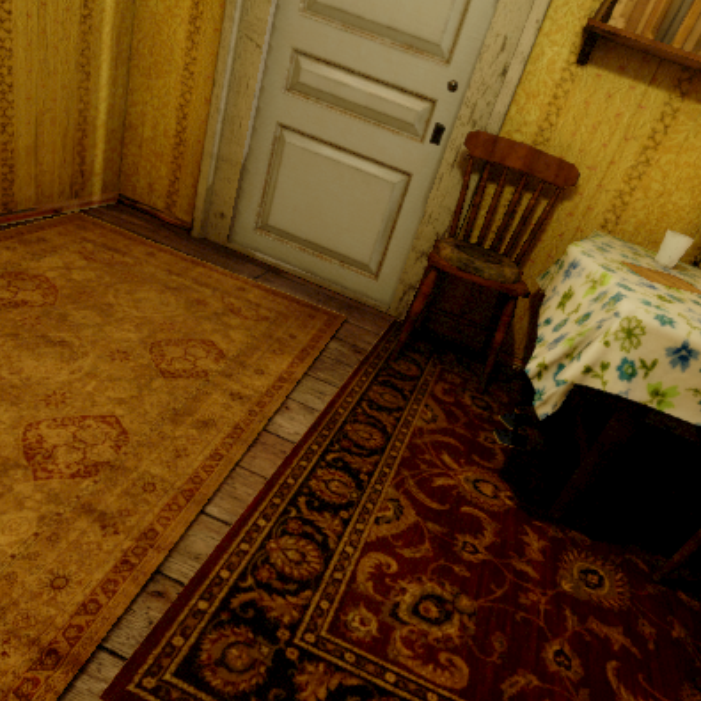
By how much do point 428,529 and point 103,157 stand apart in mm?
2894

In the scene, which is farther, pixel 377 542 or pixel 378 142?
pixel 378 142

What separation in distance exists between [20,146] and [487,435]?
2.62m

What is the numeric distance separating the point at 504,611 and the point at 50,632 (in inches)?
47.0

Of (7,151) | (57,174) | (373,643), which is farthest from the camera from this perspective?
(57,174)

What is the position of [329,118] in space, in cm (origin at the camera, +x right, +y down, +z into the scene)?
(-11, -124, 318)

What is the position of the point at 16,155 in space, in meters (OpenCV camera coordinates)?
(-1.61, -0.93, 2.88)

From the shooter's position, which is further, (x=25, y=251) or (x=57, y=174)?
(x=57, y=174)

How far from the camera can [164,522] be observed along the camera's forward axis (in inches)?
61.4

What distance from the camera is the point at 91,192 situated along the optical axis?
346 centimetres

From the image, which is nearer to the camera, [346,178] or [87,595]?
[87,595]

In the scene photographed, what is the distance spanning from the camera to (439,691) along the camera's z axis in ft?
4.39

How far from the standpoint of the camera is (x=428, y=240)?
3184 millimetres

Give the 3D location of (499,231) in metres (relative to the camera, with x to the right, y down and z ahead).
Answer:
(0.76, -0.59, 2.88)

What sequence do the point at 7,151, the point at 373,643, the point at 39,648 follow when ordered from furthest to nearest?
the point at 7,151 > the point at 373,643 > the point at 39,648

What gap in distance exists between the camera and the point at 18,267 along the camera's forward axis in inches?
102

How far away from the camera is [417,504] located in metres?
1.94

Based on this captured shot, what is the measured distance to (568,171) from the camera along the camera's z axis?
273 centimetres

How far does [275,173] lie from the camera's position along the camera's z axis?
3.38m

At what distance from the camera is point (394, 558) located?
1687 millimetres

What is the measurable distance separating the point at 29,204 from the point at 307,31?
1698 mm

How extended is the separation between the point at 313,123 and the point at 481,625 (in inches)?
105

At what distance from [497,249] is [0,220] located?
2.53 metres
